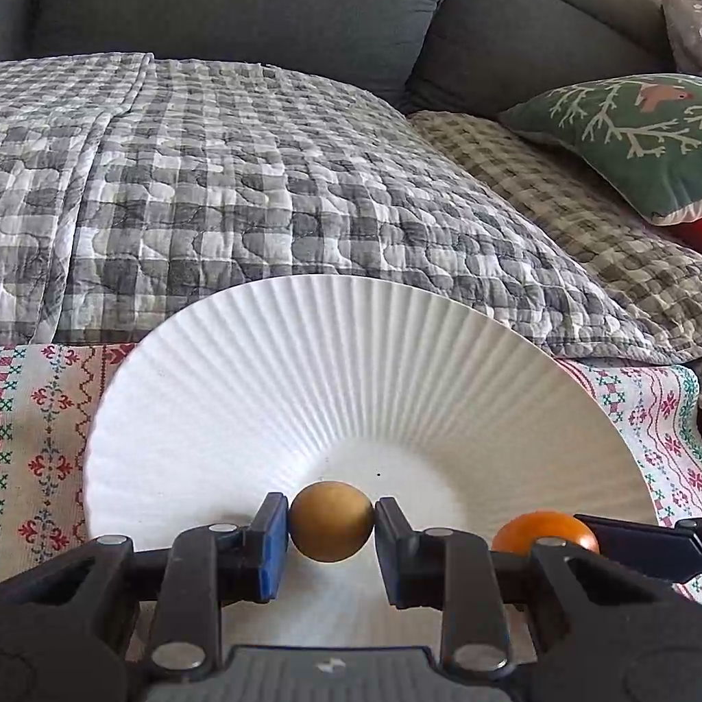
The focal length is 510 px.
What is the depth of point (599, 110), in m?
0.432
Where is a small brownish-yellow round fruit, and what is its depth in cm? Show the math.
Location: (328, 513)
Edges: (330, 481), (330, 561)
Size in pixels = 561 - 481 = 80 px
Real size ≈ 2.3 cm
Depth = focal length · real size / size in pixels = 510 · 2.3 / 80 = 14.7 cm
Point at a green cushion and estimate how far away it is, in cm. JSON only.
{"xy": [686, 148], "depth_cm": 34.7}
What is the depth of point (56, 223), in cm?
20.7
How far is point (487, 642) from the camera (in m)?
0.064
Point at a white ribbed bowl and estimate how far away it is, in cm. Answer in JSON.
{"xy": [282, 383], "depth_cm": 20.4}
